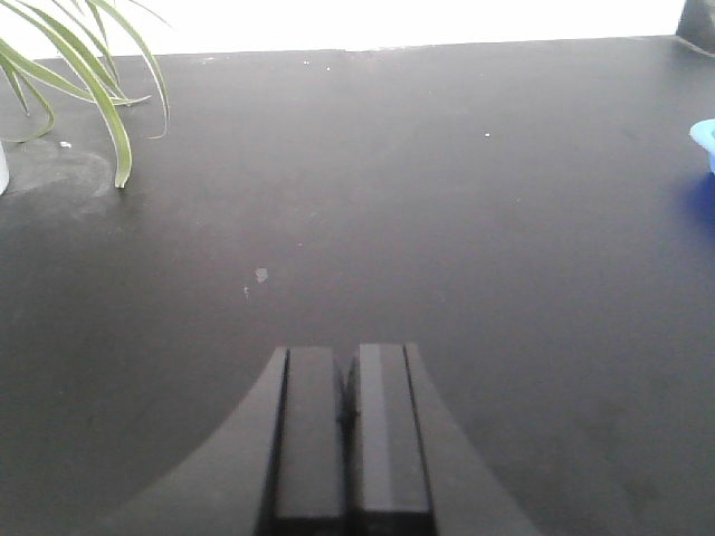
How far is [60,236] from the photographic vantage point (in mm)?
406

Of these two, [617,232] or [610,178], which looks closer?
[617,232]

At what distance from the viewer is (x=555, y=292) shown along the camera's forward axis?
0.337 metres

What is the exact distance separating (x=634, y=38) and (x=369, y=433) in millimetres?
835

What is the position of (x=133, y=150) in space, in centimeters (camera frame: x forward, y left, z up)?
(52.3, 20.0, 9.0)

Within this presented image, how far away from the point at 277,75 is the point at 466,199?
34.1 centimetres

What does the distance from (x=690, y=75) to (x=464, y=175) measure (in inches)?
14.61

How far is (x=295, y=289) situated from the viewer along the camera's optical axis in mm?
347

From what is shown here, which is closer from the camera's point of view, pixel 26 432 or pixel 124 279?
pixel 26 432

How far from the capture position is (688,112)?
552mm

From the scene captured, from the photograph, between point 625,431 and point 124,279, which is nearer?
point 625,431

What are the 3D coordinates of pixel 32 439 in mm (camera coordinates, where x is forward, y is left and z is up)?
(260, 146, -90)

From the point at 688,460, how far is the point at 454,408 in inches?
3.97

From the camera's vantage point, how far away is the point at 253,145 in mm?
522

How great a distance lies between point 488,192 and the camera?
1.432 feet

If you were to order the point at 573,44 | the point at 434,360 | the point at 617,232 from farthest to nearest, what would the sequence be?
the point at 573,44, the point at 617,232, the point at 434,360

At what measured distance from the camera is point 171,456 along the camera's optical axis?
0.252 meters

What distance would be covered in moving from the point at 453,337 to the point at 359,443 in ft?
0.748

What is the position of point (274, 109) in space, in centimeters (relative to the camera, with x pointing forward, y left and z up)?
(59.2, 7.6, 14.5)

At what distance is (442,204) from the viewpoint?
1.387 ft

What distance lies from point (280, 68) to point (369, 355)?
62.9 cm

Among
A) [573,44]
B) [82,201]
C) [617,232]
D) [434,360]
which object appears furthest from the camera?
[573,44]

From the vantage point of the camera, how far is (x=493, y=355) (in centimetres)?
29.6
